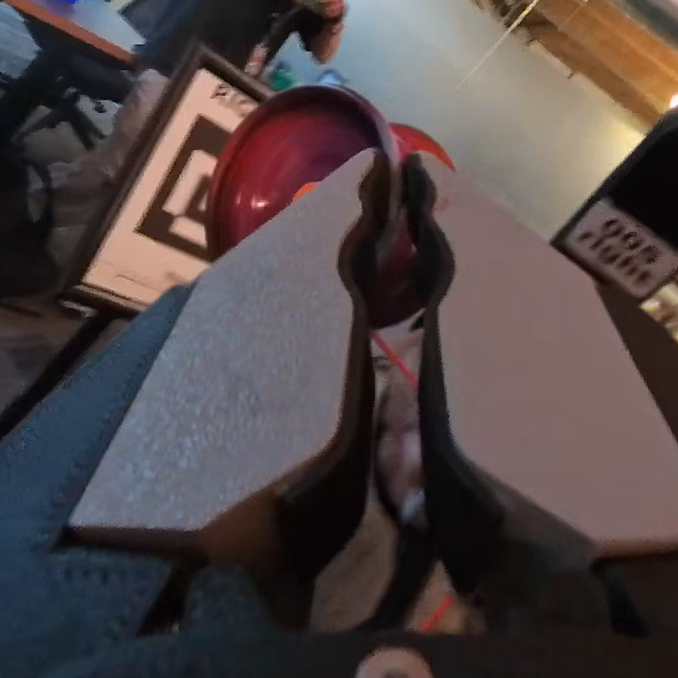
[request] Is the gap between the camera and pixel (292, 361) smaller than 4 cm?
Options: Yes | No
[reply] No
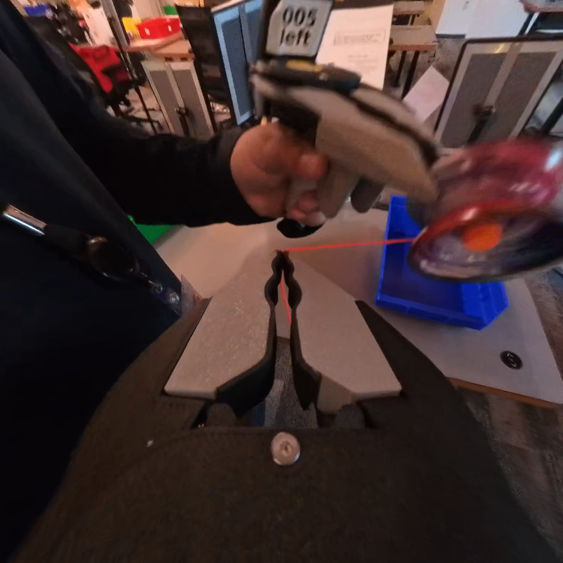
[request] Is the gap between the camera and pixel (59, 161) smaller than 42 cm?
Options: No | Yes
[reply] Yes
